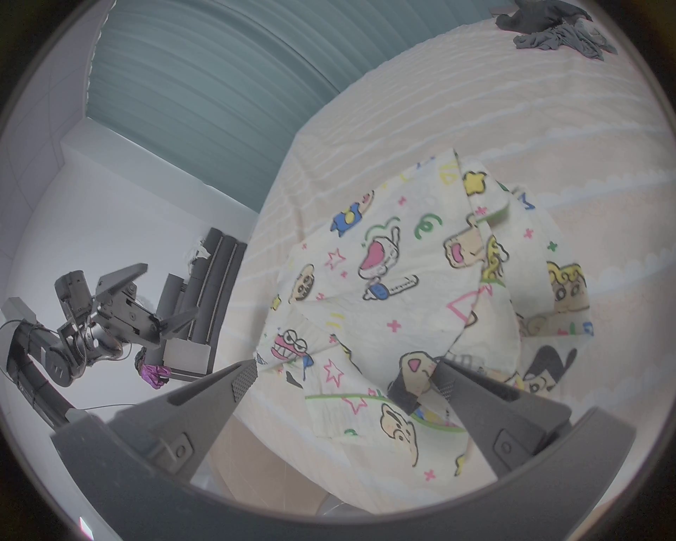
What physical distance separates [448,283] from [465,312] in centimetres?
2.2

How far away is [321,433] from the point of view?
13.4cm

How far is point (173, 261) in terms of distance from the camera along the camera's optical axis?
150.5 cm

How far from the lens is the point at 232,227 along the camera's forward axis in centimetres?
192.6

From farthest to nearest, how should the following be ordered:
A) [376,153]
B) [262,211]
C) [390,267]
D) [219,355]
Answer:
[262,211], [219,355], [376,153], [390,267]

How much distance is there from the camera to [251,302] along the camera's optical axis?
0.40 m

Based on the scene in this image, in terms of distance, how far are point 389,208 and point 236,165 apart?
2.09 meters

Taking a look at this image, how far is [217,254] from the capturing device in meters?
1.75

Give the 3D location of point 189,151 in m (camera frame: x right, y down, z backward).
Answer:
(-1.499, -1.210, -1.315)

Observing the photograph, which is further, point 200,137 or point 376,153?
point 200,137

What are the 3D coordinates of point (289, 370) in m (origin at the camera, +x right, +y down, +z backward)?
(-0.058, 0.121, -0.201)

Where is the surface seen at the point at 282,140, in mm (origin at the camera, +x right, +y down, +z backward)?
(-489, -1168, -1380)

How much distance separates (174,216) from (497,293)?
2.35 metres

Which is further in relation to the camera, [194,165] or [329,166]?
[194,165]

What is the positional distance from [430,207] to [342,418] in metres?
0.19

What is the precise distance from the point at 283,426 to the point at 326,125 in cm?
89.0

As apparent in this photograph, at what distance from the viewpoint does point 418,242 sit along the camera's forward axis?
126 millimetres

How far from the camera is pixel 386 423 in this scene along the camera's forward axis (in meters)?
0.11

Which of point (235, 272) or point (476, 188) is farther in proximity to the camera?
point (235, 272)

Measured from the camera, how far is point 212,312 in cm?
157.1

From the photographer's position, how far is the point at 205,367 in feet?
5.14

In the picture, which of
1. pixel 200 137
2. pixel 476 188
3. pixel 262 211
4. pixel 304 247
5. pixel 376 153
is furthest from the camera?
pixel 200 137

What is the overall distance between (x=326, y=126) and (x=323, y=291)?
71.9 cm
